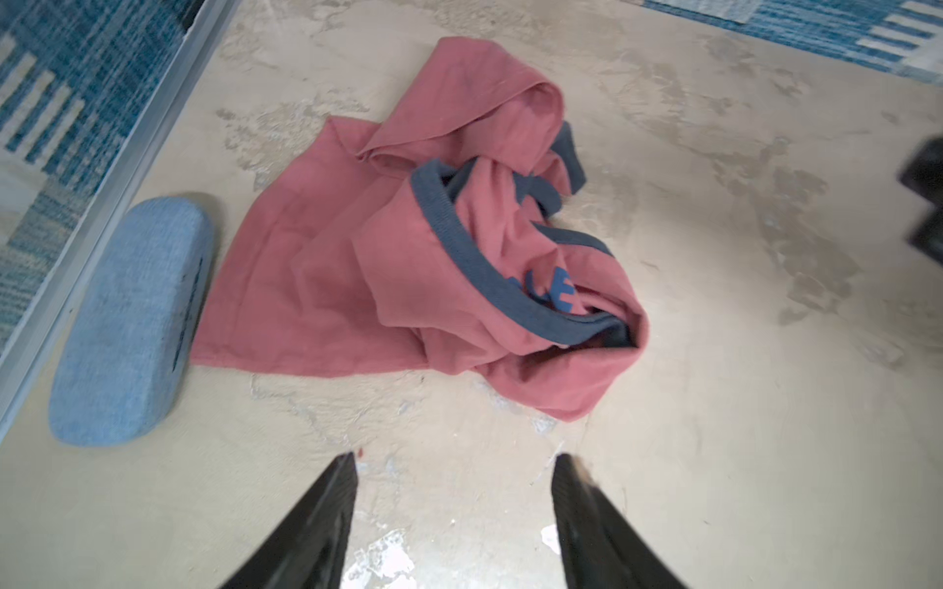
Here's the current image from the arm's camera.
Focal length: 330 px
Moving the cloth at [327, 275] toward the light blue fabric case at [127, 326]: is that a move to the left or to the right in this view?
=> Left.
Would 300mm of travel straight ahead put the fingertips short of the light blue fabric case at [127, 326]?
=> Nope.
